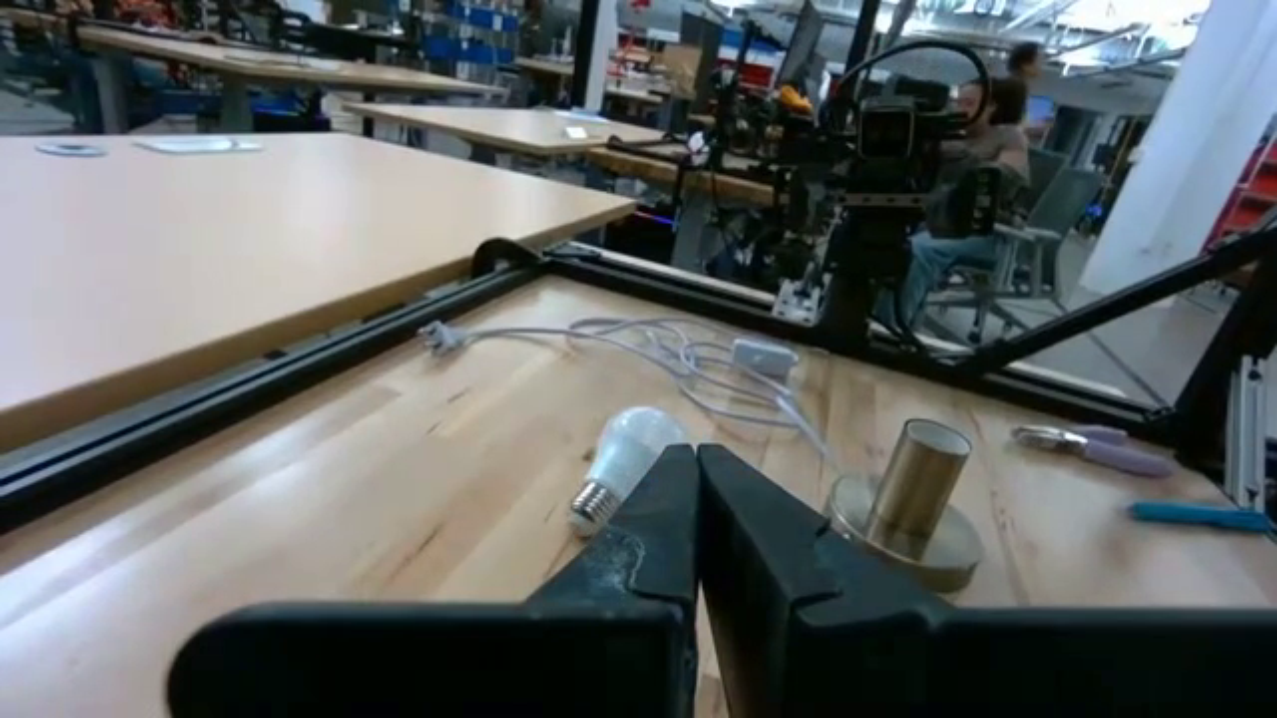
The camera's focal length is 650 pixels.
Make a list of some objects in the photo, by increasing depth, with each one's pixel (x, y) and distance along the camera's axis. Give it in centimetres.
1. brass lamp base: [946, 561], 38.8 cm
2. white light bulb: [633, 439], 41.8 cm
3. teal pen: [1152, 511], 51.2 cm
4. purple-handled pliers: [1106, 445], 59.6 cm
5. white power cord: [765, 361], 64.7 cm

